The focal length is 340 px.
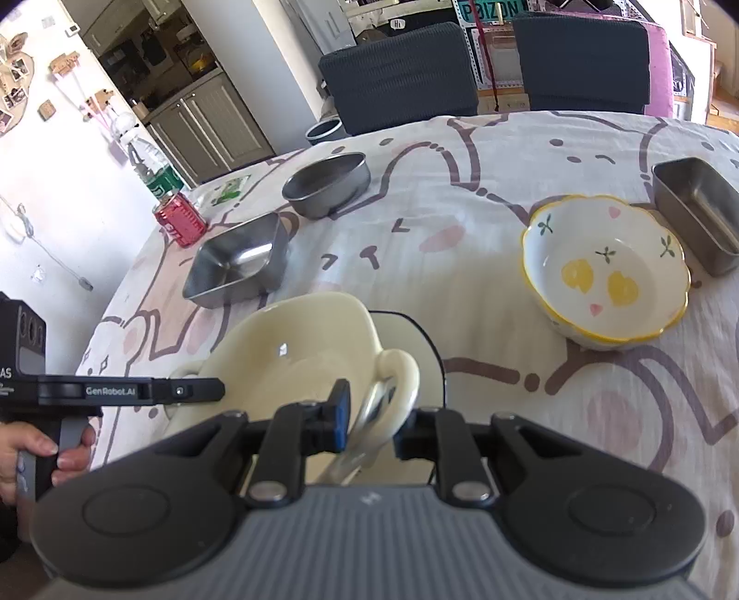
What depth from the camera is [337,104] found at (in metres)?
0.816

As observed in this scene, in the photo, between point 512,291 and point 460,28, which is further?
point 460,28

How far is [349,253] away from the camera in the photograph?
37.2 centimetres

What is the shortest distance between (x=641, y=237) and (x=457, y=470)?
0.961 feet

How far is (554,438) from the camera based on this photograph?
0.070 m

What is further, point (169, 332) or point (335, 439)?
point (169, 332)

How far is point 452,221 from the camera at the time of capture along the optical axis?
13.69 inches

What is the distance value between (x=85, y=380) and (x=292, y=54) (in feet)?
7.390

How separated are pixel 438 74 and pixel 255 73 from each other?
1595 millimetres

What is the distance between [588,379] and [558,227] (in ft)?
0.446

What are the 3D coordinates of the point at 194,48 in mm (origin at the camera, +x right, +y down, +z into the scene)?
(-1191, -1796, 1575)

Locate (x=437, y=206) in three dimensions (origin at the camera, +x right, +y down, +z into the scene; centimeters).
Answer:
(7.5, -12.0, 36.8)

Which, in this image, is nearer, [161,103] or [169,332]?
[169,332]

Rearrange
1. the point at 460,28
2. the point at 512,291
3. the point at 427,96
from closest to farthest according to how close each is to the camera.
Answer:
the point at 512,291 < the point at 460,28 < the point at 427,96

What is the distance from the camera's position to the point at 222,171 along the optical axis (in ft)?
8.080

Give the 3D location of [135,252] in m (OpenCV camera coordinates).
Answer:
(-0.818, -0.212, 0.985)

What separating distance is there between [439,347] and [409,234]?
0.465 feet

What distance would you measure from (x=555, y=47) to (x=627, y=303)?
808mm

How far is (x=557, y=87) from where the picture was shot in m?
0.680

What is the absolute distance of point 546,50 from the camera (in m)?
0.602

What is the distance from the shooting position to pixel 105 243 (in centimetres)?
86.9

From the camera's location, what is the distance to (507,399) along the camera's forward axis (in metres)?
0.230

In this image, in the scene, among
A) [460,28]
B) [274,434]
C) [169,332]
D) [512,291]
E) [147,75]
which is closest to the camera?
[274,434]
